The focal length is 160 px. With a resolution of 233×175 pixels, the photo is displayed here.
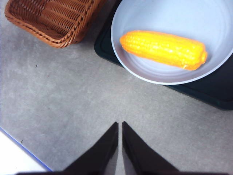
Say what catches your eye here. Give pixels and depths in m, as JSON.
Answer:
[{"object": "plate", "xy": [174, 14], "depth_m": 0.290}, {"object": "basket", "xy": [55, 20], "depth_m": 0.357}, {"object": "corn", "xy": [164, 49], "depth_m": 0.241}]

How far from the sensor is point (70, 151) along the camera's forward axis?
295mm

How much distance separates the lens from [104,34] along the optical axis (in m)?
0.322

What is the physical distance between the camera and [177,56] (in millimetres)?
234

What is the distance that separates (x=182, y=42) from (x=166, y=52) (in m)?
0.025

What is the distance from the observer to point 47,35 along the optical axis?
288 millimetres

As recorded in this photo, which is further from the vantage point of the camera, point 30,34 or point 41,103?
point 30,34

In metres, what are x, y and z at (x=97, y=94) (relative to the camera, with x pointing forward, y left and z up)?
(0.304, 0.042, -0.013)

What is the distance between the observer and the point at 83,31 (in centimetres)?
30.2

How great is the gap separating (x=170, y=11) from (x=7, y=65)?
37.5 cm

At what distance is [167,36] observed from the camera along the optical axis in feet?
0.809

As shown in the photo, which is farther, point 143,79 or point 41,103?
point 41,103

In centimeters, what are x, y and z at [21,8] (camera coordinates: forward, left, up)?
(34.7, 20.7, 16.6)

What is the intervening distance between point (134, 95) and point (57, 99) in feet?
0.509

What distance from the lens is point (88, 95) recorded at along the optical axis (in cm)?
30.8

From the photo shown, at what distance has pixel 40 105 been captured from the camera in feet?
1.098

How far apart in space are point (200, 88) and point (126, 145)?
0.675 feet

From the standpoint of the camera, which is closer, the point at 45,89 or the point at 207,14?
the point at 207,14
